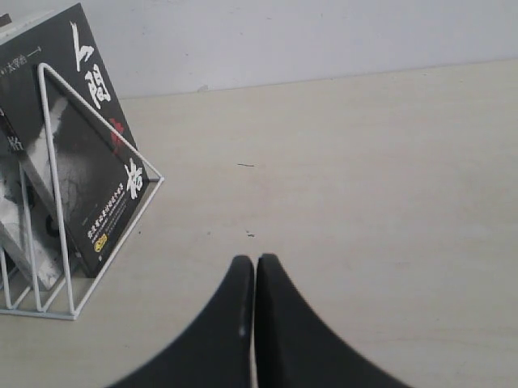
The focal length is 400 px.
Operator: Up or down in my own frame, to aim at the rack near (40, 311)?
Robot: down
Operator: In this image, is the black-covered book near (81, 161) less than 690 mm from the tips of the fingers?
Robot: yes
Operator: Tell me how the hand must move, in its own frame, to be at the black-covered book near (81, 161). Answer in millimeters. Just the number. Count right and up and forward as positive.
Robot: (-155, -40, 244)
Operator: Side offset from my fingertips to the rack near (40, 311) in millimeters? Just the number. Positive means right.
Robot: -183
